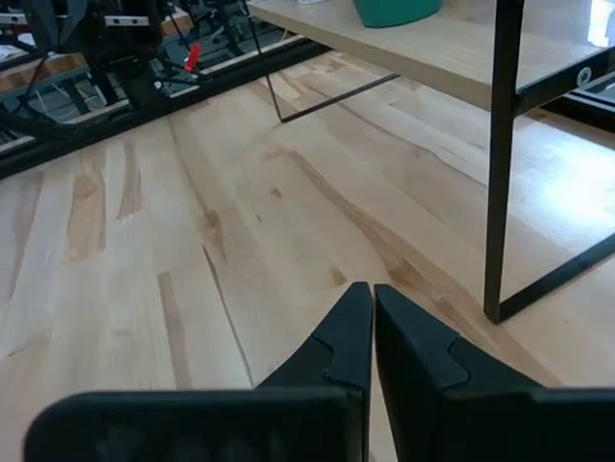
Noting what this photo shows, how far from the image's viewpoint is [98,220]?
0.480 meters

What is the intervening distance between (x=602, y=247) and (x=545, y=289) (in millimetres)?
55

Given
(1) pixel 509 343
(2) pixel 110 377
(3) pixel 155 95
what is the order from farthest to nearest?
(3) pixel 155 95 > (2) pixel 110 377 > (1) pixel 509 343

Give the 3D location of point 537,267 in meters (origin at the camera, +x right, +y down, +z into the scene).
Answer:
(0.152, 0.024, 0.264)

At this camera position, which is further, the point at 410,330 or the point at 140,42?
the point at 140,42

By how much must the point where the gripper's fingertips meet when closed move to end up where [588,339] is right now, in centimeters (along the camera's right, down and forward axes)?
(13.6, 4.1, 11.0)

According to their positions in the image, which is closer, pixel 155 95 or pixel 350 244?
pixel 350 244

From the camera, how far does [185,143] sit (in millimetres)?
589

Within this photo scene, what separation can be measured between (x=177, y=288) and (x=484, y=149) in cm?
30.2

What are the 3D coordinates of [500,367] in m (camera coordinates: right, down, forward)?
(0.031, 0.022, 0.064)

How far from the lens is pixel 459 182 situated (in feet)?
1.168

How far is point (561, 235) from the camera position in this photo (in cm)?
27.9

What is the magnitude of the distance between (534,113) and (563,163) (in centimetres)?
9.7

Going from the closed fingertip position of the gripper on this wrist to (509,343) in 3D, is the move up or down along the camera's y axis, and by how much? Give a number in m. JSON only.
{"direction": "down", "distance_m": 0.046}

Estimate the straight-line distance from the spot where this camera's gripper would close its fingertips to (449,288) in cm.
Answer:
18.2

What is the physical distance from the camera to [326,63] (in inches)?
27.45

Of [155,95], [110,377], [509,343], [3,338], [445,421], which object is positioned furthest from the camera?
[155,95]

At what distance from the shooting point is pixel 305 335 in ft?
0.907

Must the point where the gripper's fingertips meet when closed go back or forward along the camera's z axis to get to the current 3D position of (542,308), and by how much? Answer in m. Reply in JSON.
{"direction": "forward", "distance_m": 0.133}

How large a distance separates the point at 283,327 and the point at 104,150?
0.495 m

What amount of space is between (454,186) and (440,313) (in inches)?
5.42

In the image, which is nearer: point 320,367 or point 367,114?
point 320,367

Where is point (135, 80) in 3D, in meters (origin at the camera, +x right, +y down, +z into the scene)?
(-0.267, -0.235, 0.672)

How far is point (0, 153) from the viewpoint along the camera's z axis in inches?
27.51

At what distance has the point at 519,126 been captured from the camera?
39.5cm

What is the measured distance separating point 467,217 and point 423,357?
0.276 metres

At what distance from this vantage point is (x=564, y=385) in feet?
0.669
